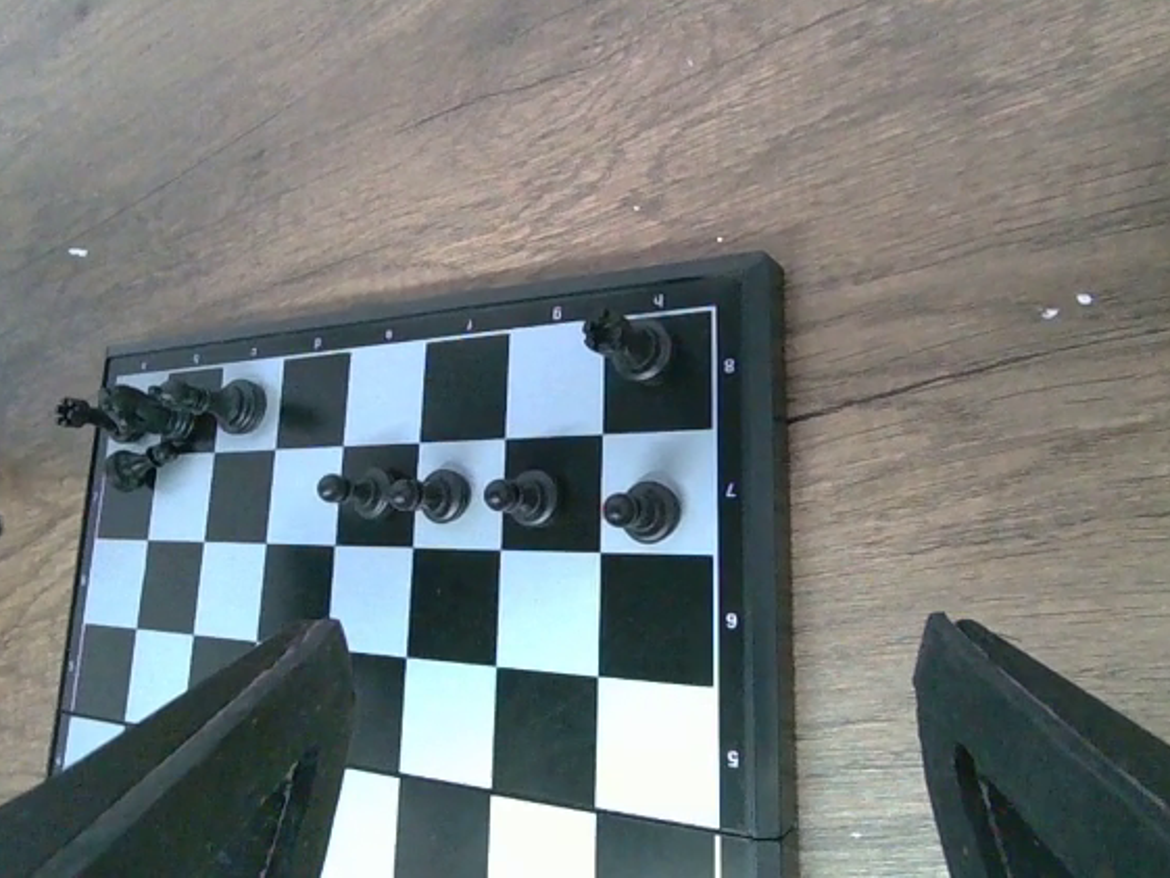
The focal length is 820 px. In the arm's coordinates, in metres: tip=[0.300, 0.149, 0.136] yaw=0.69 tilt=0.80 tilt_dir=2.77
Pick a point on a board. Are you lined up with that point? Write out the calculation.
Board: pixel (574, 685)
Going straight down, the gripper lands at: (856, 623)
Error right in the picture ~ -0.070 m
Error up in the picture ~ -0.016 m
Picture right, in the arm's axes = (cos(yaw), sin(yaw)) = (cos(0.69), sin(0.69)) = (0.771, 0.637)
Picture up, in the arm's axes = (-sin(yaw), cos(yaw)) = (-0.637, 0.771)
Move = error right * picture right + error up * picture up = -0.070 * (0.771, 0.637) + (-0.016) * (-0.637, 0.771) = (-0.044, -0.057) m
New position = tip + move = (0.300, 0.149) + (-0.044, -0.057) = (0.256, 0.092) m
Length of the move = sqrt((-0.044)**2 + (-0.057)**2) = 0.072 m
Lined up (within 0.02 m)? 0.072 >= 0.02, so no
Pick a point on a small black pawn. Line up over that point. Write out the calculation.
Small black pawn: pixel (645, 511)
Going straight down, the gripper lands at: (856, 623)
Error right in the picture ~ -0.042 m
Error up in the picture ~ 0.027 m
Picture right, in the arm's axes = (cos(yaw), sin(yaw)) = (cos(0.69), sin(0.69)) = (0.771, 0.637)
Picture up, in the arm's axes = (-sin(yaw), cos(yaw)) = (-0.637, 0.771)
Move = error right * picture right + error up * picture up = -0.042 * (0.771, 0.637) + 0.027 * (-0.637, 0.771) = (-0.050, -0.006) m
New position = tip + move = (0.300, 0.149) + (-0.050, -0.006) = (0.250, 0.143) m
Length of the move = sqrt((-0.050)**2 + (-0.006)**2) = 0.050 m
Lined up before the move (within 0.02 m)? 0.050 >= 0.02, so no
